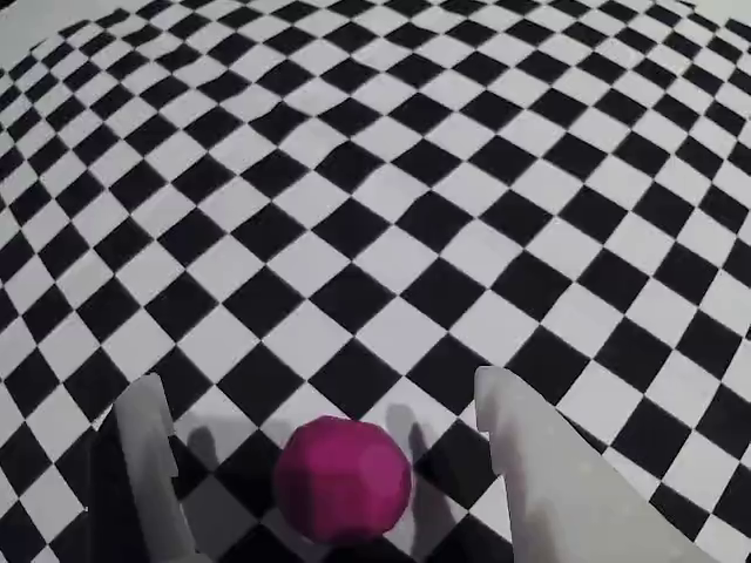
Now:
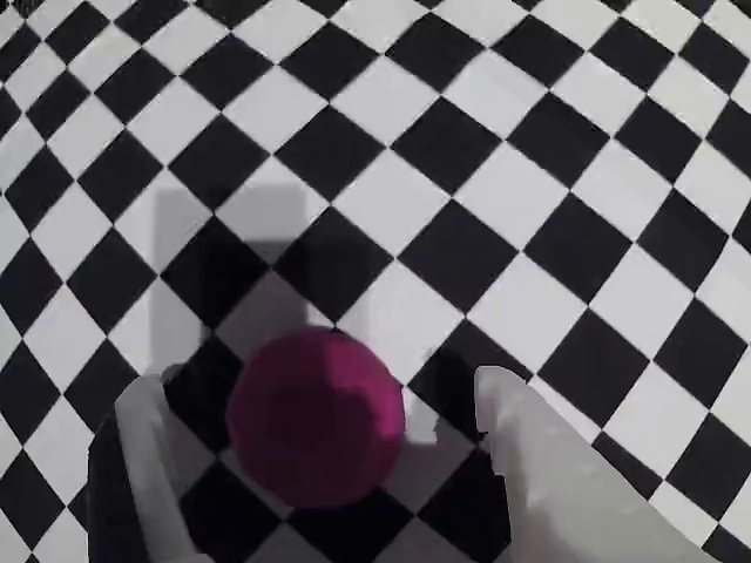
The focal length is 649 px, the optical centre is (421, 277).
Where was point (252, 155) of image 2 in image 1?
[291, 297]
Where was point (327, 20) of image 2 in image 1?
[349, 193]
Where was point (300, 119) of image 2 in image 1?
[329, 271]
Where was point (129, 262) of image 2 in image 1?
[190, 373]
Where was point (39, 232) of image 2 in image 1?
[109, 344]
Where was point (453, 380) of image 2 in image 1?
[450, 465]
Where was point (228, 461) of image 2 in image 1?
[269, 525]
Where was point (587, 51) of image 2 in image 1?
[555, 213]
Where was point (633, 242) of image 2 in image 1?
[591, 359]
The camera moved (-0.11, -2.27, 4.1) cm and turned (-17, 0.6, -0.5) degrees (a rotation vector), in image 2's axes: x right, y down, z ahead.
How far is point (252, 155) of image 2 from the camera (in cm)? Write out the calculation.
Match in image 1: (291, 297)
Lens distortion: too large to triangulate
Depth ≈ 15.3 cm
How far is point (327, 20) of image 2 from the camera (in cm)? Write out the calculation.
Match in image 1: (349, 193)
Lens distortion: too large to triangulate
Depth ≈ 16.6 cm
